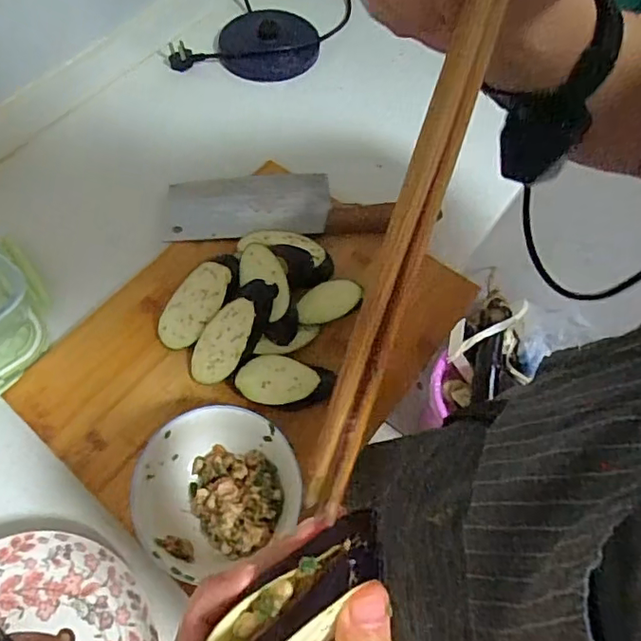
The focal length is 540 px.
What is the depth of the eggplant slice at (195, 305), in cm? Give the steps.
Endpoints: (226, 263), (164, 346)
Actual span ≈ 10.1 cm
Apparent span = √((226 − 164)² + (346 − 263)²) = 104 px
Distance = focal length × actual span / apparent span = 540 × 10.1 / 104 = 52.4 cm
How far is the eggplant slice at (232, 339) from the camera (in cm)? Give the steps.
Endpoints: (263, 282), (199, 384)
Actual span ≈ 11.3 cm
Apparent span = √((263 − 199)² + (384 − 282)²) = 120 px
Distance = focal length × actual span / apparent span = 540 × 11.3 / 120 = 50.9 cm
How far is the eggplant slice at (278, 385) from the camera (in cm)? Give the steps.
Endpoints: (236, 373), (331, 392)
Actual span ≈ 9.0 cm
Apparent span = √((331 − 236)² + (392 − 373)²) = 97 px
Distance = focal length × actual span / apparent span = 540 × 9.0 / 97 = 50.1 cm
